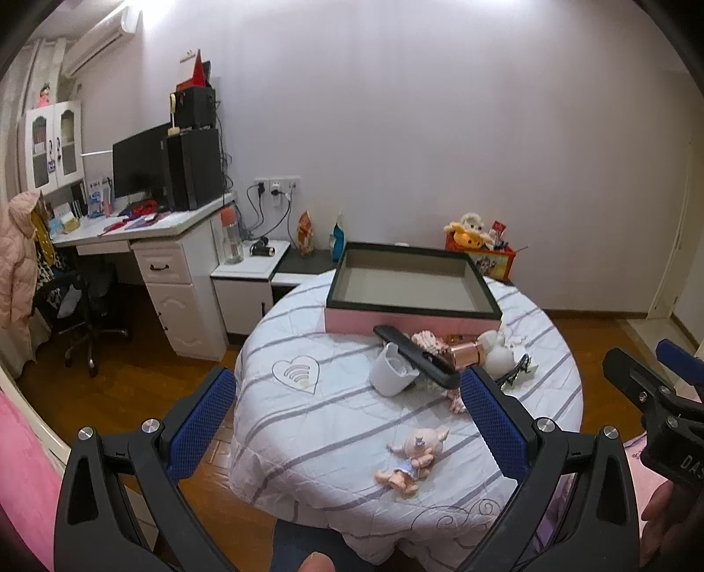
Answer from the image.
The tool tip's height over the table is 189 mm.
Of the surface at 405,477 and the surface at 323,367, the surface at 323,367 is lower.
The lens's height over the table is 288 mm.
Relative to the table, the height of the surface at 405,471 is 29 mm.
